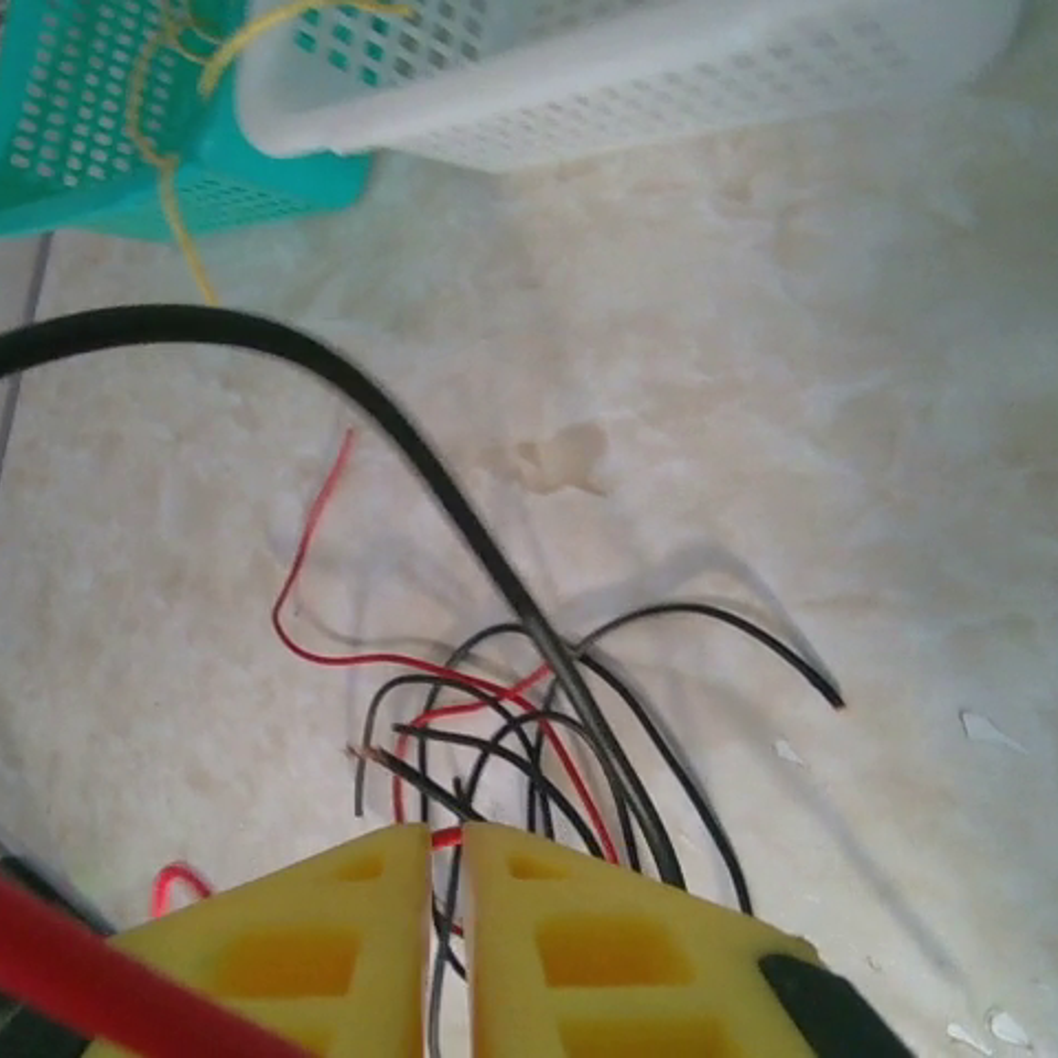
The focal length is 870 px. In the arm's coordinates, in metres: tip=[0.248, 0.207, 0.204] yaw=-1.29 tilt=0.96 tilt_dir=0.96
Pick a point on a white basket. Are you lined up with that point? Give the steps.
White basket: pixel (494, 87)
Where the gripper would land, going straight down: (915, 794)
Error right in the image ≈ -0.052 m
Error up in the image ≈ 0.184 m
Image right, in the arm's axes = (cos(yaw), sin(yaw)) = (cos(-1.29), sin(-1.29)) = (0.277, -0.961)
Image up, in the arm's axes = (-sin(yaw), cos(yaw)) = (0.961, 0.277)
Move = error right × image right + error up × image up = -0.052 × (0.277, -0.961) + 0.184 × (0.961, 0.277) = (0.162, 0.101) m
Target = tip + move = (0.248, 0.207) + (0.162, 0.101) = (0.410, 0.308) m
Length of the move = √(0.162² + 0.101²) = 0.191 m
Lined up (within 0.02 m)? 0.191 ≥ 0.02, so no
